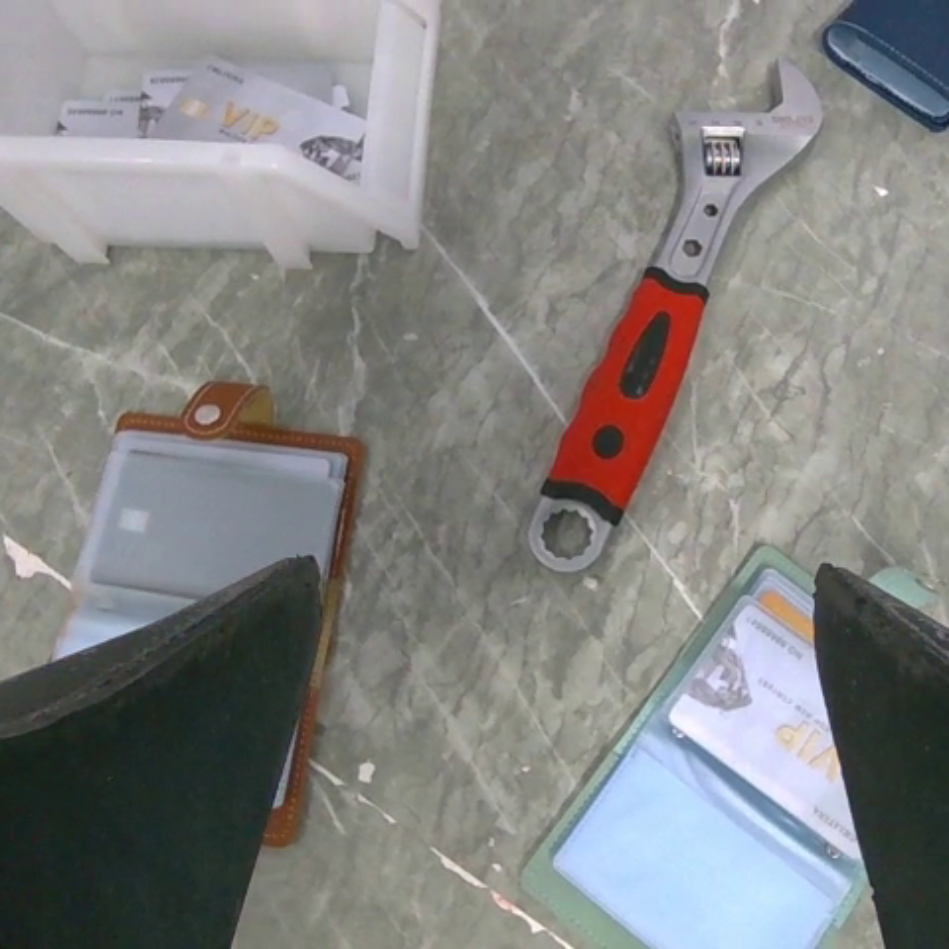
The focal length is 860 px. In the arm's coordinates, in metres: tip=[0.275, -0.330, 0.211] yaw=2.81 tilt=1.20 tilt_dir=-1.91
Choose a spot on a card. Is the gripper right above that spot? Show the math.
Card: at (750, 712)
Going straight down, the gripper lands at: (573, 675)
Offset right in the picture ≈ 0.066 m
Offset up in the picture ≈ -0.014 m
Picture right, in the arm's axes = (cos(yaw), sin(yaw)) = (cos(2.81), sin(2.81)) = (-0.946, 0.326)
Picture up, in the arm's axes = (-sin(yaw), cos(yaw)) = (-0.326, -0.946)
Move = offset right × picture right + offset up × picture up = 0.066 × (-0.946, 0.326) + (-0.014) × (-0.326, -0.946) = (-0.058, 0.035) m
Target = tip + move = (0.275, -0.330) + (-0.058, 0.035) = (0.217, -0.295) m
Length of the move = √((-0.058)² + 0.035²) = 0.068 m
Lined up (within 0.02 m)? 0.068 ≥ 0.02, so no
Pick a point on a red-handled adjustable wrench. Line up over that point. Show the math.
Red-handled adjustable wrench: at (738, 147)
Going straight down, the gripper lands at: (573, 675)
Offset right in the picture ≈ 0.069 m
Offset up in the picture ≈ 0.230 m
Picture right, in the arm's axes = (cos(yaw), sin(yaw)) = (cos(2.81), sin(2.81)) = (-0.946, 0.326)
Picture up, in the arm's axes = (-sin(yaw), cos(yaw)) = (-0.326, -0.946)
Move = offset right × picture right + offset up × picture up = 0.069 × (-0.946, 0.326) + 0.230 × (-0.326, -0.946) = (-0.140, -0.195) m
Target = tip + move = (0.275, -0.330) + (-0.140, -0.195) = (0.135, -0.525) m
Length of the move = √((-0.140)² + (-0.195)²) = 0.240 m
Lined up before the move (within 0.02 m)? 0.240 ≥ 0.02, so no
